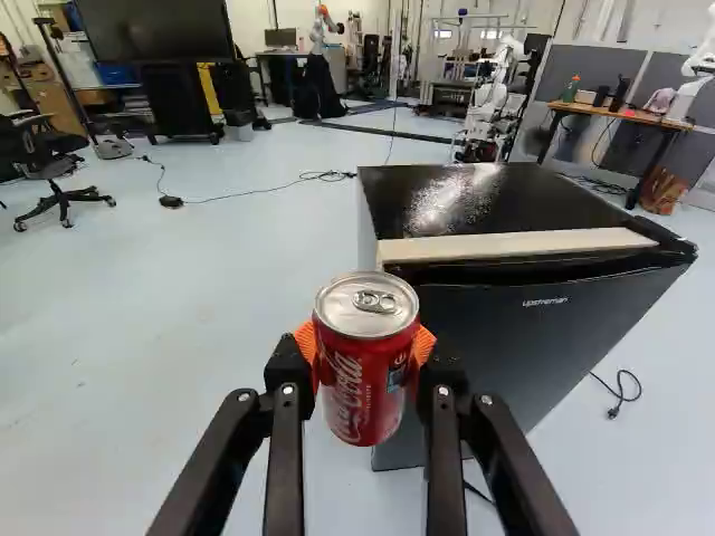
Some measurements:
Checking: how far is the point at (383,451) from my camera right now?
73 centimetres
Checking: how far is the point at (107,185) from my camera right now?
256 centimetres
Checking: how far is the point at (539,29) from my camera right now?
569 centimetres
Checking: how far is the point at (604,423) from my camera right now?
98 centimetres
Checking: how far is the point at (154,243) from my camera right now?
179 centimetres
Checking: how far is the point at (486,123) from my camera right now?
266 centimetres
